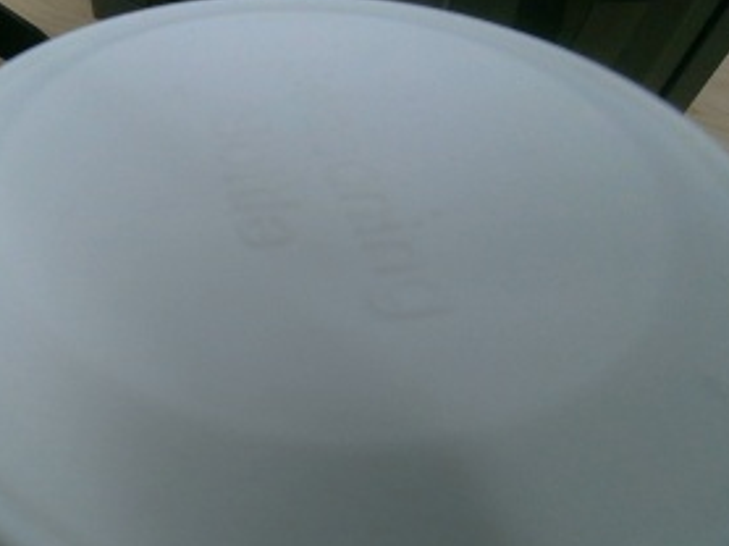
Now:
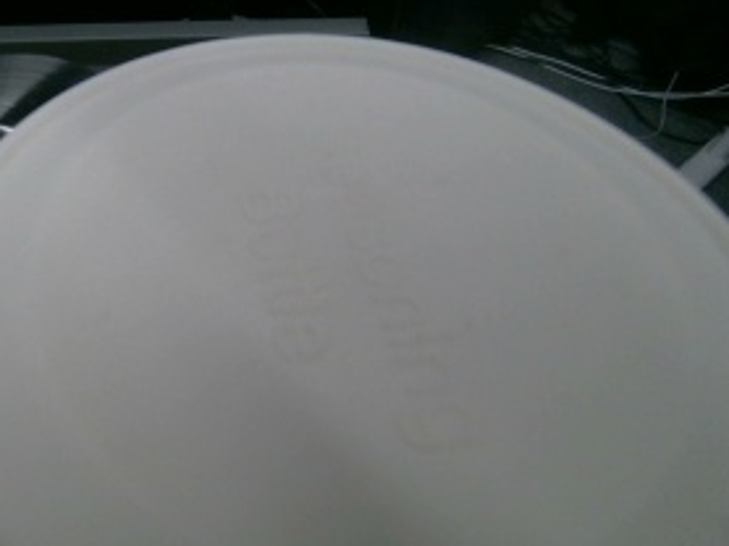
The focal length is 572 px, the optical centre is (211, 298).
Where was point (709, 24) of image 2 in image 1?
out of view
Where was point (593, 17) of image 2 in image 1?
out of view
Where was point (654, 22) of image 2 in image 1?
out of view
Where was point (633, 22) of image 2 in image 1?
out of view
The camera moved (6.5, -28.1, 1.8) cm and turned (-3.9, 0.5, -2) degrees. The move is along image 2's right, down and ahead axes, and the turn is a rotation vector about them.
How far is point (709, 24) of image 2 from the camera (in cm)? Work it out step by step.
In image 1: out of view, so can't triangulate
Depth ≈ 161.8 cm
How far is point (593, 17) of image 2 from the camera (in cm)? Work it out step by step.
In image 1: out of view, so can't triangulate
Depth ≈ 190.2 cm
